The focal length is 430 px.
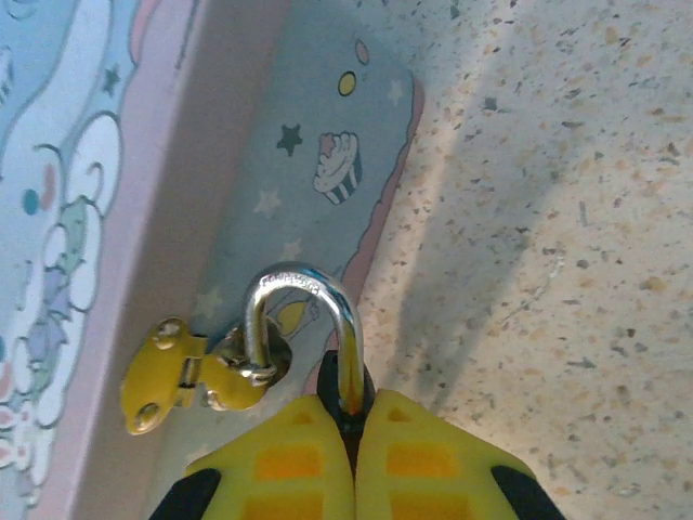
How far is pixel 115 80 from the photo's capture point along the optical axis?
0.240 ft

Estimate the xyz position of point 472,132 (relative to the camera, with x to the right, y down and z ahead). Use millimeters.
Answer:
(33, -35, 113)

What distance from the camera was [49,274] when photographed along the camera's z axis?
82 millimetres

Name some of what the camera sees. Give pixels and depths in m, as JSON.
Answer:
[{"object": "padlock", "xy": [299, 284], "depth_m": 0.082}, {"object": "yellow hasp", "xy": [162, 374], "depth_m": 0.076}, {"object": "pastel cartoon tin", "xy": [303, 141], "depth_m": 0.089}]

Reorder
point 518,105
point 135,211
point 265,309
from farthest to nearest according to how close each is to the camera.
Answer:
point 518,105
point 265,309
point 135,211

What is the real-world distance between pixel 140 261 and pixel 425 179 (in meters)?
0.080

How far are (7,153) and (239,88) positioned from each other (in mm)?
67

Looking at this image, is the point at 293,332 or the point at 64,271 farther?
the point at 293,332

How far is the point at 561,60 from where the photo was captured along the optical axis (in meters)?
0.102

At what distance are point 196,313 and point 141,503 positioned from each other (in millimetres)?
41

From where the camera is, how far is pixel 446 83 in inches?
4.67

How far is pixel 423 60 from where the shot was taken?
0.123m

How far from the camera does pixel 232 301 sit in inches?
3.38

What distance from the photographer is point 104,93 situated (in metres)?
0.075

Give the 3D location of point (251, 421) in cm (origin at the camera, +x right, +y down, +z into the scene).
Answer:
(-2.4, 3.9, 10.5)

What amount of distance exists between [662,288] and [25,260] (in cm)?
13.4

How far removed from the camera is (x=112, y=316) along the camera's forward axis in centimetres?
6.8

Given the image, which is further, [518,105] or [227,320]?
[518,105]
